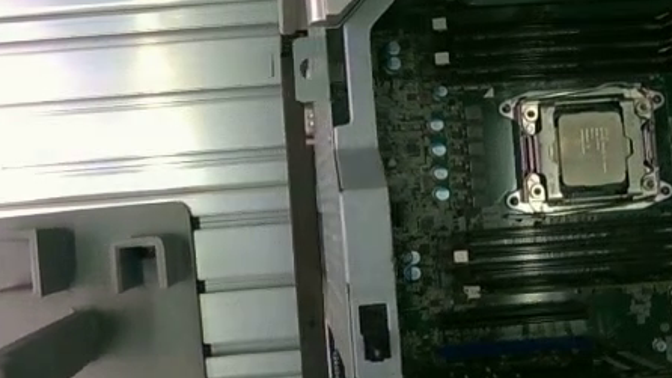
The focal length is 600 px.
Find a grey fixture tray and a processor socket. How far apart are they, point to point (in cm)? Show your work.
Grey fixture tray: at (142, 341), depth ≈ 36.3 cm
Processor socket: at (591, 145), depth ≈ 35.4 cm
Difference in the image plane ≈ 29.5 cm
Depth difference = 36.3 − 35.4 = 0.9 cm
Straight-line distance = √(difference in the image plane² + depth difference²) = √(29.5² + 0.9²) = 29.5 cm
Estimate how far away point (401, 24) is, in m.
0.360
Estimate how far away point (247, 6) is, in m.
0.378
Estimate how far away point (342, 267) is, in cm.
21.7
